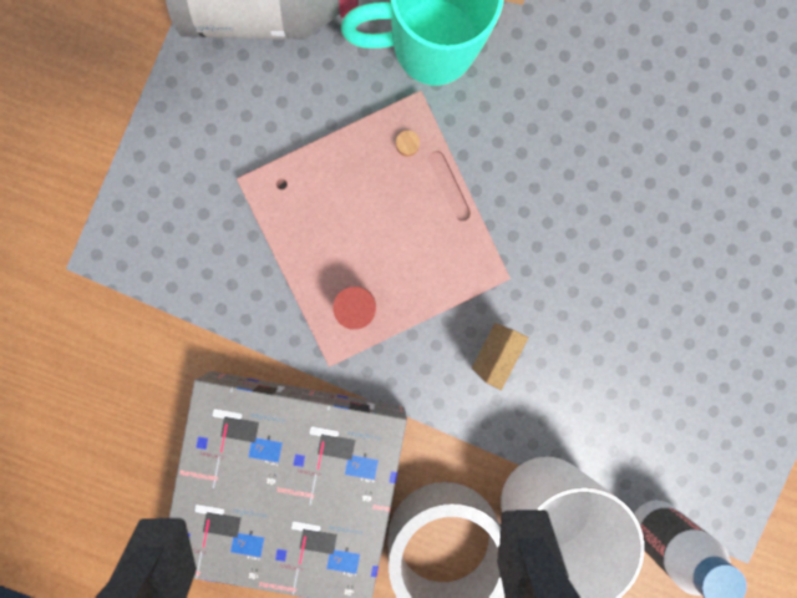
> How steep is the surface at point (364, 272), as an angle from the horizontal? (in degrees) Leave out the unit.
0
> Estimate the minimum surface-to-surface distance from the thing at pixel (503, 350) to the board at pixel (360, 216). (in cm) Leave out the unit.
3
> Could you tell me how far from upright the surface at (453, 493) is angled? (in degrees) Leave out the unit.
0
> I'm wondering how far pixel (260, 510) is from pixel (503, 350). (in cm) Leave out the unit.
22
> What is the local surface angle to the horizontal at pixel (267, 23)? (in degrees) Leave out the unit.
64
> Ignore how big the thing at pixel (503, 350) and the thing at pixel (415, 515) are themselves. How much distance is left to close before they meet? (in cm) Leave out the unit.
9
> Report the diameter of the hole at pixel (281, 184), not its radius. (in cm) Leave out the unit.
1
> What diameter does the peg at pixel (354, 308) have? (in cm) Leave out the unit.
3
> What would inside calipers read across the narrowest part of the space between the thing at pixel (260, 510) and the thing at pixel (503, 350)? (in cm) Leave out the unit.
6
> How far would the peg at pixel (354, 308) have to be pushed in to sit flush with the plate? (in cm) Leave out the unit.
4
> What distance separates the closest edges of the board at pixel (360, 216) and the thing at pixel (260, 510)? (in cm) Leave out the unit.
2
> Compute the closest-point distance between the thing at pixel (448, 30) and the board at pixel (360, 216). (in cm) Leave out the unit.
1
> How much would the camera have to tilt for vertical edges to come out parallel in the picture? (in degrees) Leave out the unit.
87
